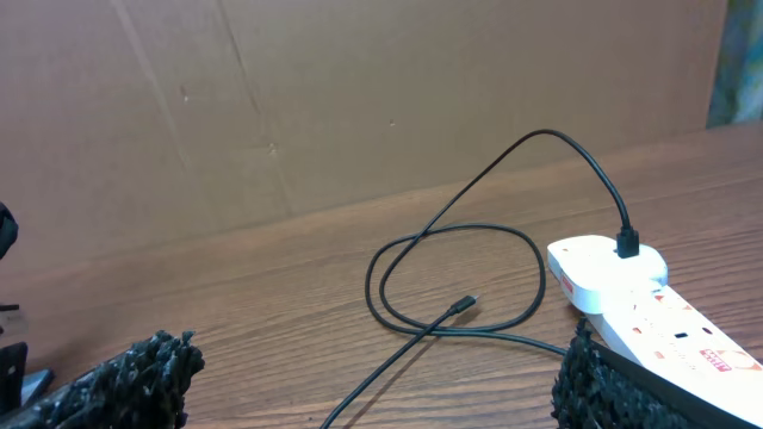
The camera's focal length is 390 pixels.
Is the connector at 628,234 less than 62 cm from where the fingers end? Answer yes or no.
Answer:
yes
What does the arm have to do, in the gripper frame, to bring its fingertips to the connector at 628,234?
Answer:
18.2 cm right, 6.0 cm down and 17.9 cm forward
